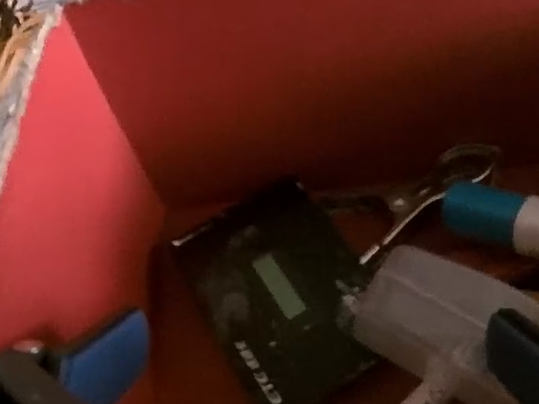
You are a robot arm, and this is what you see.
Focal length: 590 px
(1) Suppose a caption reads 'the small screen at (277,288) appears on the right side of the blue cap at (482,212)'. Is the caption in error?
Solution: yes
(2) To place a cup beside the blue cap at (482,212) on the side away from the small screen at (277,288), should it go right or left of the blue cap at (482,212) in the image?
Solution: right
